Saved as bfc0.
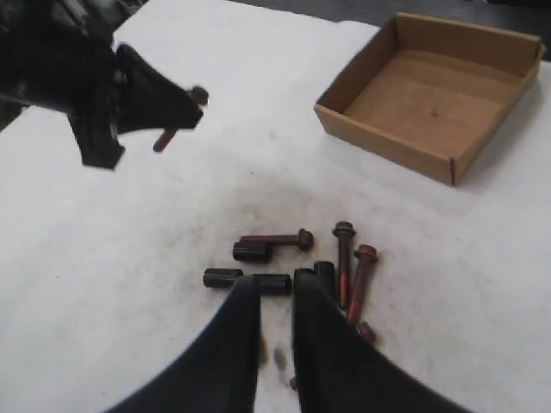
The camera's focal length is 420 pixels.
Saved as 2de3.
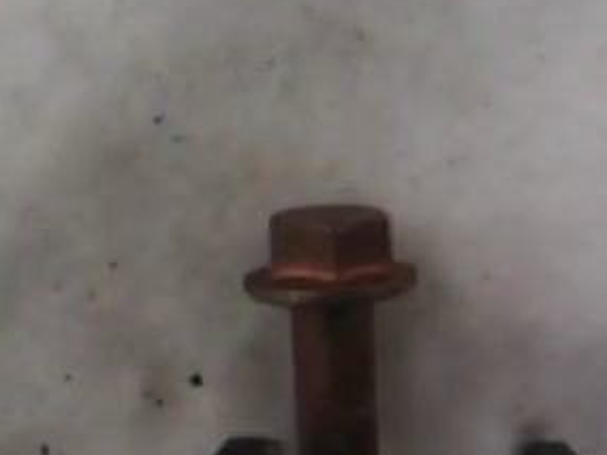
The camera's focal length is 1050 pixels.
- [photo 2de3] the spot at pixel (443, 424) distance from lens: 14 centimetres
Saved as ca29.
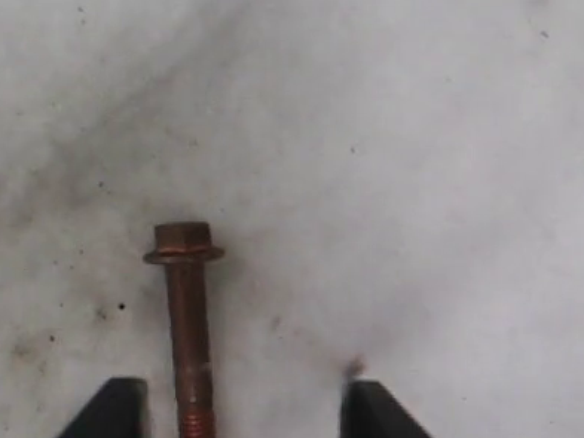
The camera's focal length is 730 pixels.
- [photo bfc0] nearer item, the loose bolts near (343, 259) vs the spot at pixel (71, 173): the loose bolts near (343, 259)
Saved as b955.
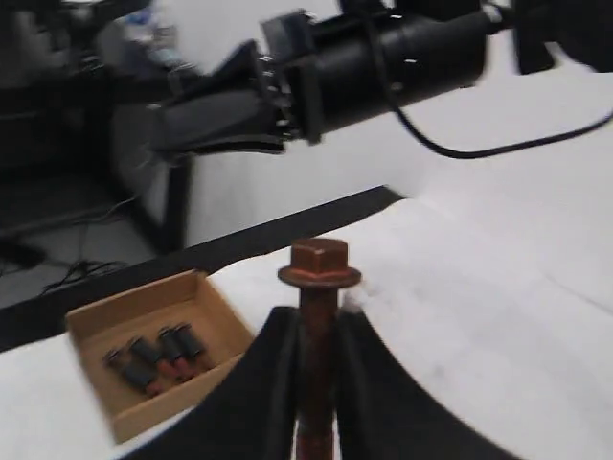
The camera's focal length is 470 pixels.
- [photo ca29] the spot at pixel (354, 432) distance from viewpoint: 11 centimetres
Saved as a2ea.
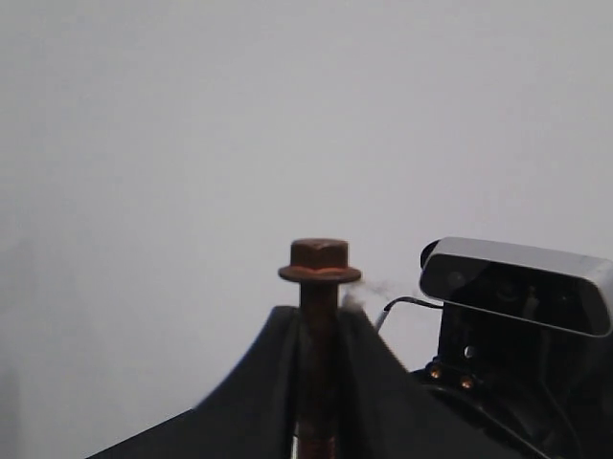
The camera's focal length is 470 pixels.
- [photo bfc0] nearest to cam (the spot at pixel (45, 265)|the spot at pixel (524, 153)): the spot at pixel (524, 153)
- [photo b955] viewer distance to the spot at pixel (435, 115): 81 centimetres
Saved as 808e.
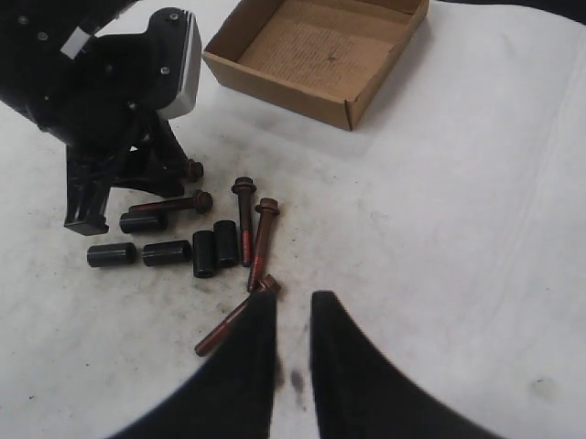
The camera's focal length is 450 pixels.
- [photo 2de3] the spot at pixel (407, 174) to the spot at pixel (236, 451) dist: 4 centimetres
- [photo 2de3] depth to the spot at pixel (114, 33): 12 centimetres
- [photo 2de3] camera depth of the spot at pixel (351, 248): 12 centimetres
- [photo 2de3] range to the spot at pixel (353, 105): 13 centimetres
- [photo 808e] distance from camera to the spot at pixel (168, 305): 34 centimetres
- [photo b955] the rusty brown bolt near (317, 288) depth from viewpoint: 11 centimetres
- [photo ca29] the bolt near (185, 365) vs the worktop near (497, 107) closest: the bolt
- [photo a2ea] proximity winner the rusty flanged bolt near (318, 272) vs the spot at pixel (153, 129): the rusty flanged bolt near (318, 272)
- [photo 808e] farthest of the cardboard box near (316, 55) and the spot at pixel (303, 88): the cardboard box near (316, 55)
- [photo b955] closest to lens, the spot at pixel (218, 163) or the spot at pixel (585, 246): the spot at pixel (585, 246)
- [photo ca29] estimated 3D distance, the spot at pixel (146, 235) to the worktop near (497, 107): 10 centimetres
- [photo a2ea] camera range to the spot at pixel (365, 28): 68 centimetres
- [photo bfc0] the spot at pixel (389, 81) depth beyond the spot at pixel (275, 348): 11 centimetres
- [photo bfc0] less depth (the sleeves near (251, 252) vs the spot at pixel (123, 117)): the spot at pixel (123, 117)
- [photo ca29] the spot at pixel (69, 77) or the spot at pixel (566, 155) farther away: the spot at pixel (566, 155)
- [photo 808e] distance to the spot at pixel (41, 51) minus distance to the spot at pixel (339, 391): 16 centimetres
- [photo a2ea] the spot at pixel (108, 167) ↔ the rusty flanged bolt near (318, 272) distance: 80 centimetres
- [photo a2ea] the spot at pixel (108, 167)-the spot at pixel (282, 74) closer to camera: the spot at pixel (282, 74)
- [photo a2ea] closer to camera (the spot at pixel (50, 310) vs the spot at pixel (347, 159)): the spot at pixel (347, 159)
